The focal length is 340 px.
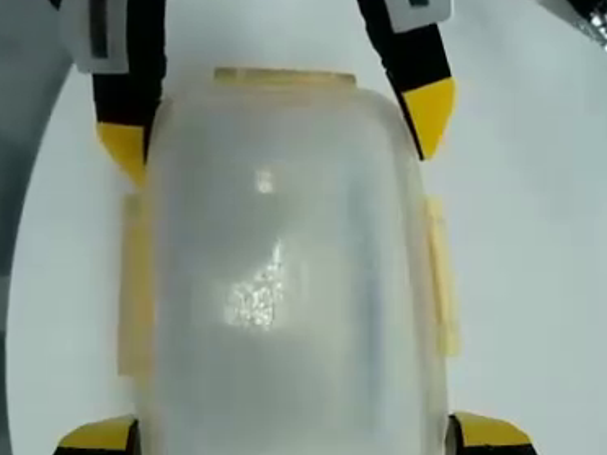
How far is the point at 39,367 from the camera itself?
0.141 m

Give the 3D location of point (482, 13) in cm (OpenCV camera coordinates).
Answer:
(23.0, -28.0, 33.9)

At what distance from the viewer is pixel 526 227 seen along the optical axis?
0.749 ft

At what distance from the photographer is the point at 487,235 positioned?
0.218m

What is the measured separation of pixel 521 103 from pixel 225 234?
0.312 m

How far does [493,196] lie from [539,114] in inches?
5.89

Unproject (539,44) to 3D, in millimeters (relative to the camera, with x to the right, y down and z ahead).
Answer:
(331, -264, 351)

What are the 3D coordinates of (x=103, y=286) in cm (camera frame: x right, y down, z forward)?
(-10.9, 3.1, 16.4)

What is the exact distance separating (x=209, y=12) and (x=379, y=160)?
206 millimetres

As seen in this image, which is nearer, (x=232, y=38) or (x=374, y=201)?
(x=374, y=201)

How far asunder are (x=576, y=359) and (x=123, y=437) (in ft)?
1.005

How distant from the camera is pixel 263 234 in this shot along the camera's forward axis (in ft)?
0.532

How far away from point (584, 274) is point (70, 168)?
16.03 inches

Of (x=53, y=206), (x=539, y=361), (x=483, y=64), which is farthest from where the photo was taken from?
(x=483, y=64)

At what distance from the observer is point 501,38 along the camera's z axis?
0.324 meters

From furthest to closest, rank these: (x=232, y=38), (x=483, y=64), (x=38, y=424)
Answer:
(x=483, y=64) → (x=232, y=38) → (x=38, y=424)

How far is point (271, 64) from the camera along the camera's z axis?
0.235 m

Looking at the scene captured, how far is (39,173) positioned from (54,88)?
89mm

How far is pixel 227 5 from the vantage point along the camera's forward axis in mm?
255

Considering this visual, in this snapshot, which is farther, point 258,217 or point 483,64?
point 483,64

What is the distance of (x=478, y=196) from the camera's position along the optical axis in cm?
22.7

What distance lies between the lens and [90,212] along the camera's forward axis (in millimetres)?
177

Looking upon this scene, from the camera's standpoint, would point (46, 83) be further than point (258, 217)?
Yes
